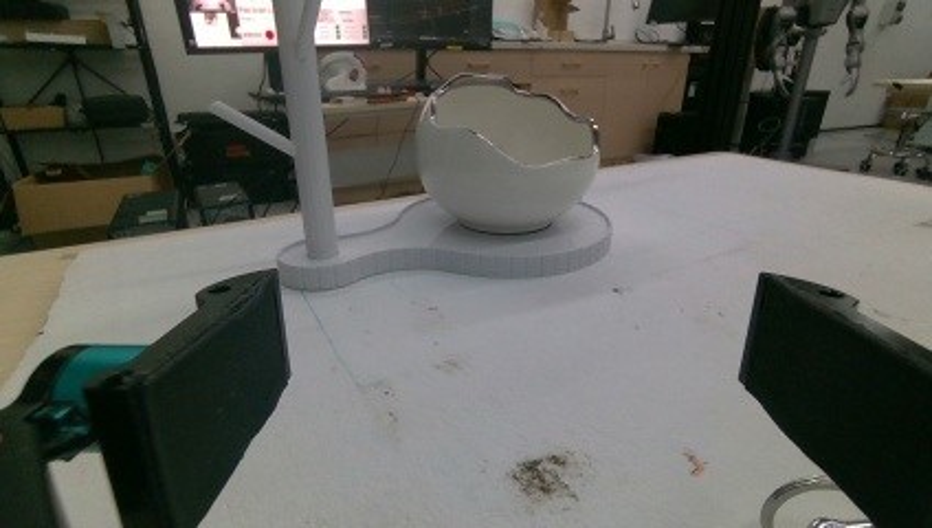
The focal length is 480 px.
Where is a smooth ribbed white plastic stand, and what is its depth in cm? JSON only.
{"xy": [423, 243], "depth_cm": 32.8}
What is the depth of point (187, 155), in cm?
229.4
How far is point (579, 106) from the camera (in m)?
3.01
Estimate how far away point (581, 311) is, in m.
0.27
